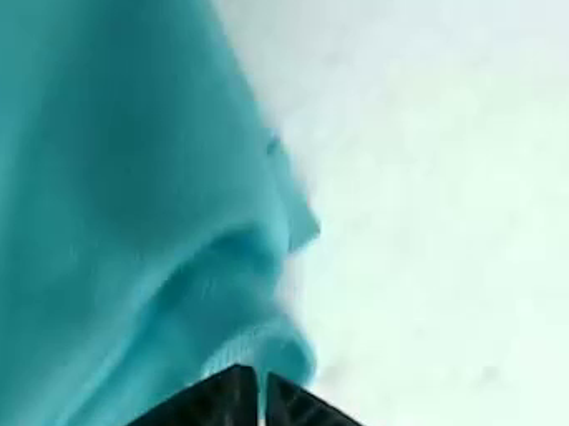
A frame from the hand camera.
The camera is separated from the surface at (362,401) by 7.8 inches.
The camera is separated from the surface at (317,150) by 7.4 inches.
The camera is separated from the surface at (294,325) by 7.6 inches.
